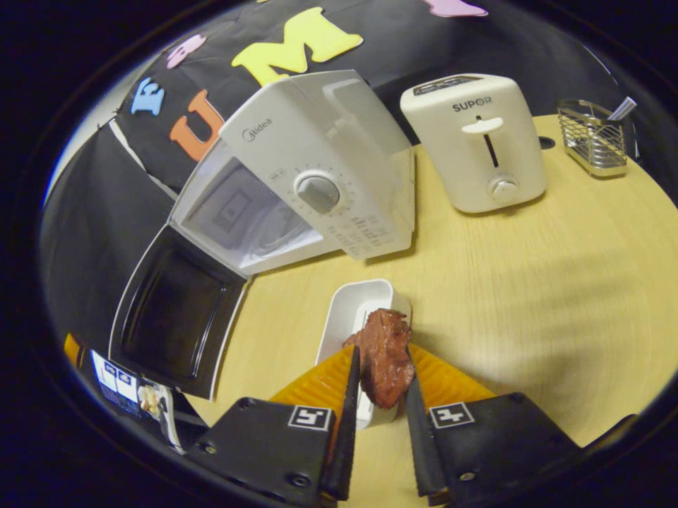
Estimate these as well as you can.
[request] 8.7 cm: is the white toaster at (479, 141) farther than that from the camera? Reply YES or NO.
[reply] YES
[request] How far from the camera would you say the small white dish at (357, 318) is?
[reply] Looks like 23.9 cm.
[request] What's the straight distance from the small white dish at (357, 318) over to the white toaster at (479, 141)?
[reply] 23.9 cm
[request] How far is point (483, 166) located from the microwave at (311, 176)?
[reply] 16.3 cm
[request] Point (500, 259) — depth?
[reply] Approximately 18.0 cm.
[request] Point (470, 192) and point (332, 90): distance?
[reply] It's about 19.7 cm.
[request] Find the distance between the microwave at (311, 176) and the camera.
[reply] Close to 18.8 cm.
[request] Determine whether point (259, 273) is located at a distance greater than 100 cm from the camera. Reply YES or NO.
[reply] NO
